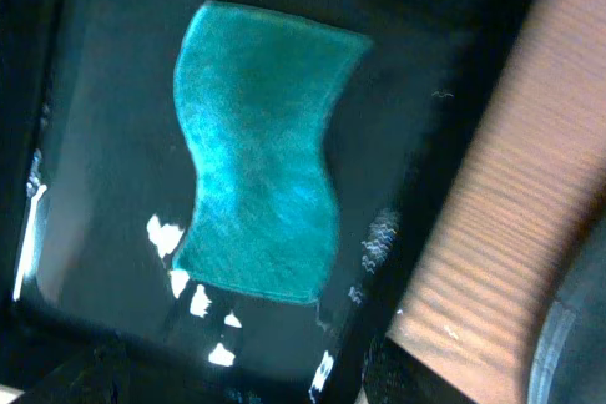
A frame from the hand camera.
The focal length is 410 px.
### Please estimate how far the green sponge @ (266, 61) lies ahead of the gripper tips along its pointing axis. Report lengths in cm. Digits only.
12.2

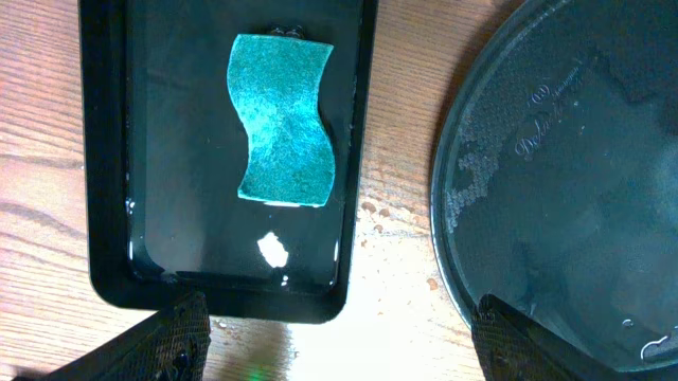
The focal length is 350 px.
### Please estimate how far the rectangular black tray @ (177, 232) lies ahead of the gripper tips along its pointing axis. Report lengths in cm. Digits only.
16.4

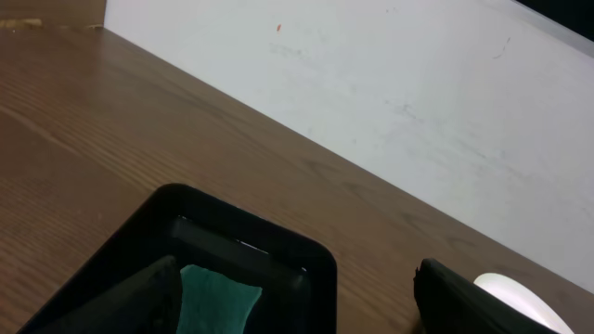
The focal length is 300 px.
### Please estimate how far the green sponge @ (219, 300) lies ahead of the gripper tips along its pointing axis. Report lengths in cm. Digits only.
9.1

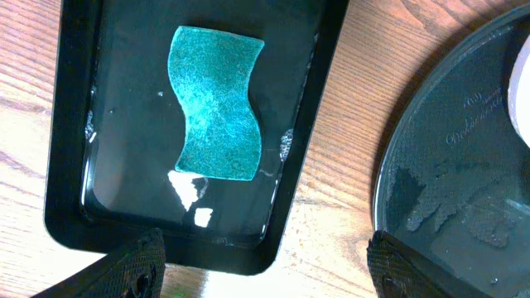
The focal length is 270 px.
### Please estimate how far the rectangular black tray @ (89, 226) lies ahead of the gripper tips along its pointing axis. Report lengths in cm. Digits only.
11.1

